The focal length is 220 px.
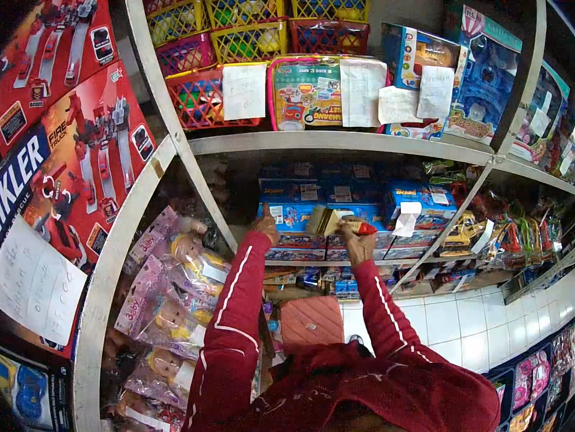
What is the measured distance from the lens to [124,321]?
0.390 m

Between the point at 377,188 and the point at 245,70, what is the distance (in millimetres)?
557

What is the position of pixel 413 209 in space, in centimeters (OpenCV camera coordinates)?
(32.7, -2.0, 50.7)

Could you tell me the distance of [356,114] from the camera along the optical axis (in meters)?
0.343

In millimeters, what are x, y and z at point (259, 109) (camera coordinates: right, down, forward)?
(-43, -162, 309)

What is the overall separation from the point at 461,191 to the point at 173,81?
104.6 cm

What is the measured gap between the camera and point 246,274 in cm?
41.4

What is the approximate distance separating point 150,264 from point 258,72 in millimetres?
536

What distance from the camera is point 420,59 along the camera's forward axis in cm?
24.7

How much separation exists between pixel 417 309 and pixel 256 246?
137.3 cm

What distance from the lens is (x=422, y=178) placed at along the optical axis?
740mm

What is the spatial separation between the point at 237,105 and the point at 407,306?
4.926ft

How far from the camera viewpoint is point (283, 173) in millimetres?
766

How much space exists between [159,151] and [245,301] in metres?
0.295

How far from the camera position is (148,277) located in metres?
0.504

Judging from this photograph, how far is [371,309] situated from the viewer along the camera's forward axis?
40.2cm

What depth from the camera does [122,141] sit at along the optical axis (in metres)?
0.199

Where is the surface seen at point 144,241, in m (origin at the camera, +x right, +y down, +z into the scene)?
(-0.433, 0.072, 0.564)
